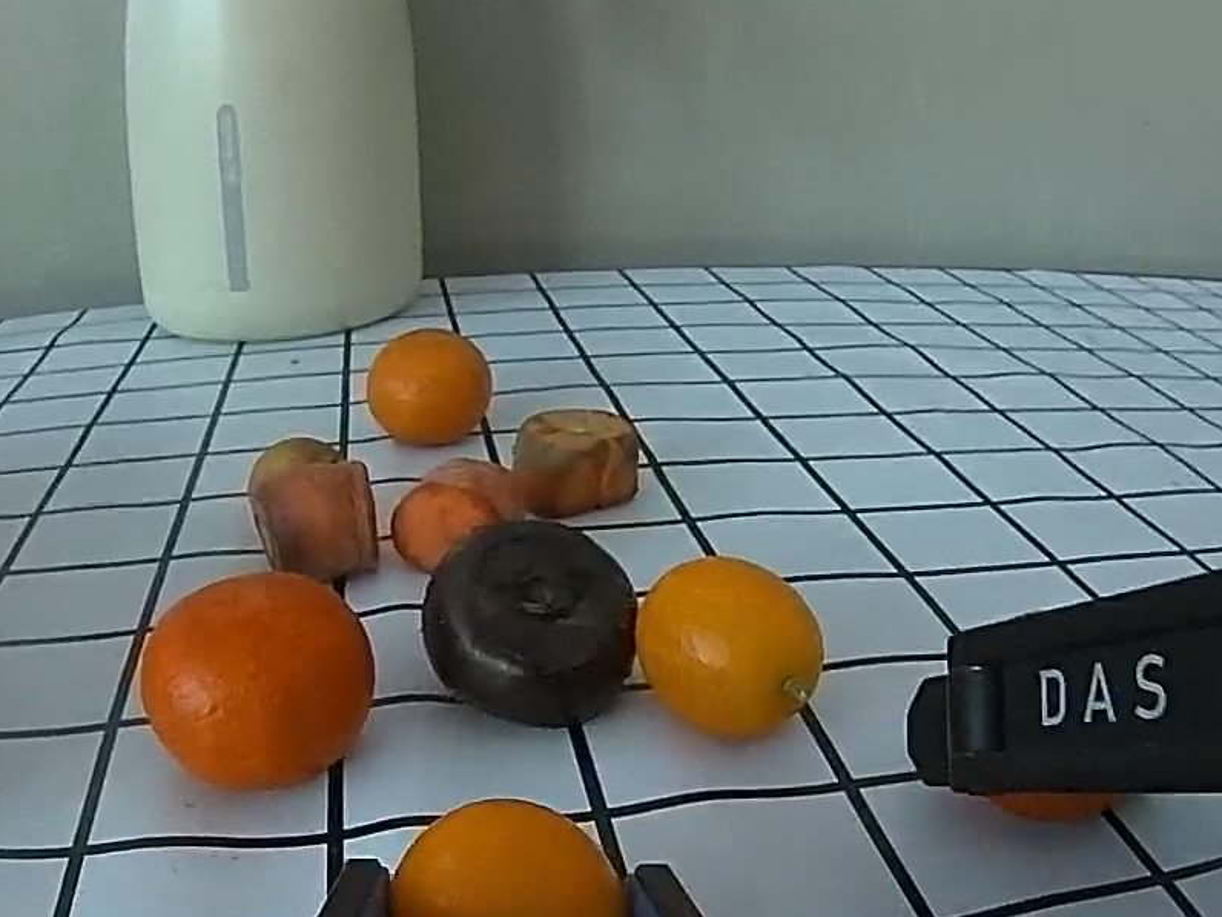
Input: Which statement about distance from the camera is false: the dark brown fruit seen at [531, 621] is nearer or the small orange seen at [427, 384] is nearer?
[A] the small orange is nearer
[B] the dark brown fruit is nearer
Output: [A] the small orange is nearer
Input: Measuring in pixels up from the bottom edge of the photo, is the dark brown fruit seen at [531, 621] at a greater height than the small orange seen at [427, 384]?
[A] no
[B] yes
Output: [A] no
Input: Using a heat-style depth colormap where near is light and far is dark, would the small orange seen at [427, 384] or the yellow-orange orange seen at [507, 913] be the darker patch? Choose the small orange seen at [427, 384] or the yellow-orange orange seen at [507, 913].
[A] the yellow-orange orange
[B] the small orange
Output: [B] the small orange
Input: Hit the small orange seen at [427, 384] from its left side, as seen in the image: would it move toward the picture's middle?
[A] yes
[B] no
Output: [A] yes
Input: Would the yellow-orange orange seen at [507, 913] take up more of the picture if it were relocated to the dark brown fruit seen at [531, 621]'s position?
[A] no
[B] yes
Output: [A] no
